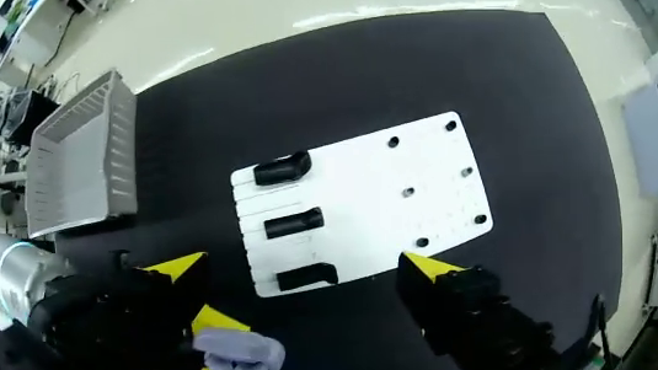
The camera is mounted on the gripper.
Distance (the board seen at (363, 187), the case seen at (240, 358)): 0.221 meters.
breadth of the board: 0.159 meters.
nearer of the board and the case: The case.
